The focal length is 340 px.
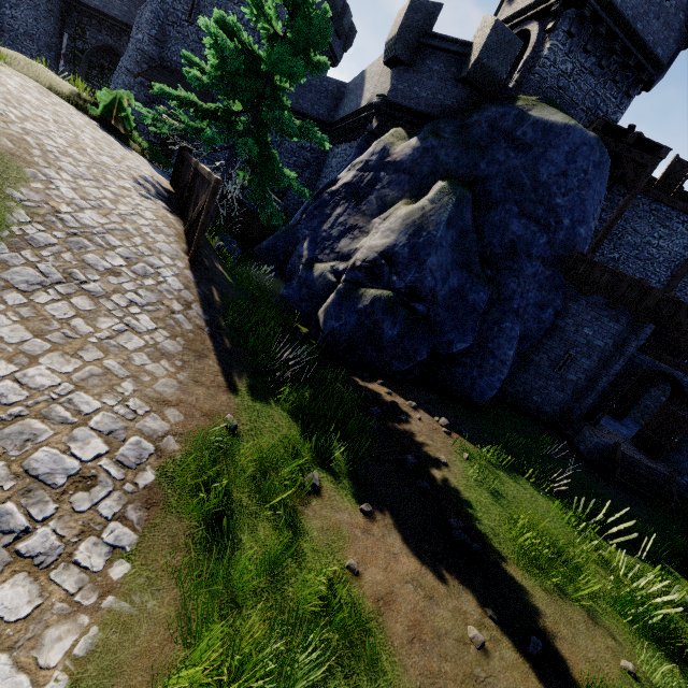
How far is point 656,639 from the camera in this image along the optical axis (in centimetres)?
503

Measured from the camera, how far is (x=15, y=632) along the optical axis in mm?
2510

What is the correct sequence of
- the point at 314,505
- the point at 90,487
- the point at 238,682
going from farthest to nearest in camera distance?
1. the point at 314,505
2. the point at 90,487
3. the point at 238,682

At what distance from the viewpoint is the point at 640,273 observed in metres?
17.3

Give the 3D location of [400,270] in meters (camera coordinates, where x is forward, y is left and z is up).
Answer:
(10.16, -1.67, 2.18)

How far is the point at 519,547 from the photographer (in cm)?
538

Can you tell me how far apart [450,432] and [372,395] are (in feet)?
6.89

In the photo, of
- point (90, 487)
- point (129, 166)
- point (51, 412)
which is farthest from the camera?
point (129, 166)

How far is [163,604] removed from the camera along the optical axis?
3.06m

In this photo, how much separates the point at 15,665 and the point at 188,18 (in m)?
32.8

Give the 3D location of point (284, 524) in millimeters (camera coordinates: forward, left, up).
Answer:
(4223, 732, -2210)

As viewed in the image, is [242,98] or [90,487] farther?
[242,98]

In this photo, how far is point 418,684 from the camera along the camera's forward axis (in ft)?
11.2

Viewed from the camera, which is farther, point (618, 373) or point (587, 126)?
point (587, 126)

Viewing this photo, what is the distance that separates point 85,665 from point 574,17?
20.8m

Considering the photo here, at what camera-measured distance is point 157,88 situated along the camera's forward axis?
11.5 metres

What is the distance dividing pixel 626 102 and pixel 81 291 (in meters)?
21.1

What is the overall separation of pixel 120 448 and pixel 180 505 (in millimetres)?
927

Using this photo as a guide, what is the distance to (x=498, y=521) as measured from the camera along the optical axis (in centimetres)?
610

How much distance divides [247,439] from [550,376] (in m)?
12.0

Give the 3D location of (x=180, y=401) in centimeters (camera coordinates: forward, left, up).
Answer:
(487, 232, -81)

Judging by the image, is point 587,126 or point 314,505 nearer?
point 314,505

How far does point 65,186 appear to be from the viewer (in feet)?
23.1
